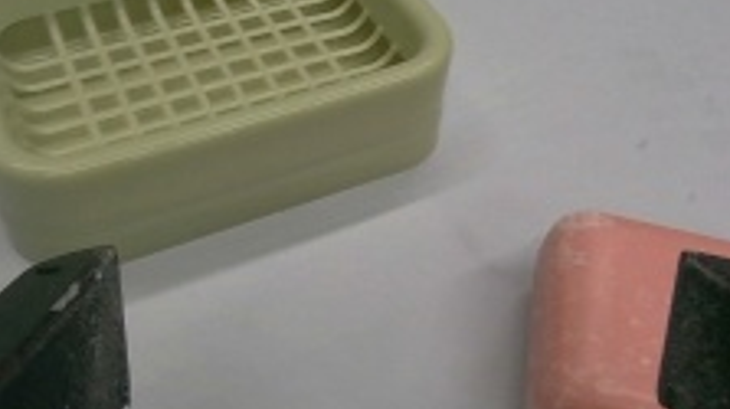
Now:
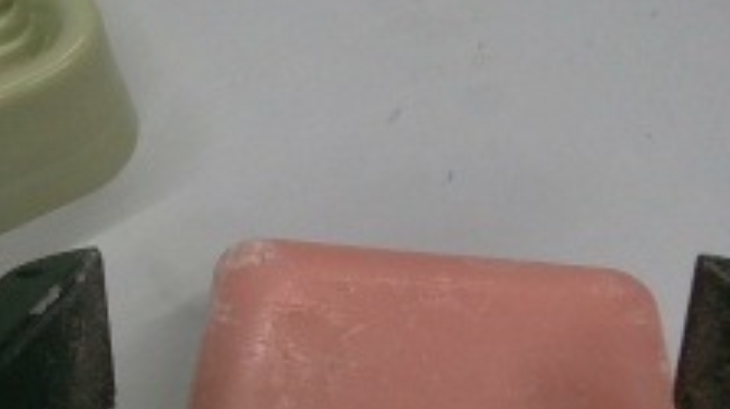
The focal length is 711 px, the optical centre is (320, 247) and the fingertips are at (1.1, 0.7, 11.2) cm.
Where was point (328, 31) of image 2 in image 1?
[584, 72]
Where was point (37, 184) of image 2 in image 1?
[377, 157]
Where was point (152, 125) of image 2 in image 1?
[448, 126]
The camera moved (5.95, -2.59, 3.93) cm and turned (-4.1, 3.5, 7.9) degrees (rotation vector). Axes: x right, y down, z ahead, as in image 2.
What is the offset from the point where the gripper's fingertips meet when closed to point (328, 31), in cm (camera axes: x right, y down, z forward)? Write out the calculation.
Match in image 1: (584, 72)
Lens distortion: small
With the camera's turn undone = (584, 72) rotated by (4.1, -3.5, -7.9) degrees = (511, -11)
Shift in x = 511 - 328 = 183 px
Pixels from centre = 511 - 320 = 191 px
Depth = (focal length * move right - pixels from centre * move ahead) / shift = (711 * 5.95 - 191 * 3.93) / 183 = (4230.45 - 750.63) / 183 = 3479.82 / 183 = 19.0 cm
Right of the camera = (x - centre x) * depth / focal length = (328 - 320) * 19.0 / 711 = 0.2 cm
Down from the camera = (y - centre y) * depth / focal length = (31 - 247) * 19.0 / 711 = -5.8 cm
Offset = (right, down, depth) - fingertips = (0.2, -5.8, 19.0) - (1.1, 0.7, 11.2) = (-0.9, -6.5, 7.8) cm
Between the fingers? no
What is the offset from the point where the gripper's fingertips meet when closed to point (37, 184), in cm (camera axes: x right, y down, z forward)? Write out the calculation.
Match in image 1: (377, 157)
Lens distortion: small
With the camera's turn undone = (377, 157) rotated by (4.1, -3.5, -7.9) degrees = (317, 101)
Shift in x = 317 - 37 = 280 px
Pixels from centre = 317 - 320 = -3 px
Depth = (focal length * move right - pixels from centre * move ahead) / shift = (711 * 5.95 - (-3) * 3.93) / 280 = (4230.45 - (-11.79)) / 280 = 4242.24 / 280 = 15.2 cm
Right of the camera = (x - centre x) * depth / focal length = (37 - 320) * 15.2 / 711 = -6.1 cm
Down from the camera = (y - centre y) * depth / focal length = (184 - 247) * 15.2 / 711 = -1.3 cm
Offset = (right, down, depth) - fingertips = (-6.1, -1.3, 15.2) - (1.1, 0.7, 11.2) = (-7.2, -2.0, 4.0) cm
Between the fingers? no
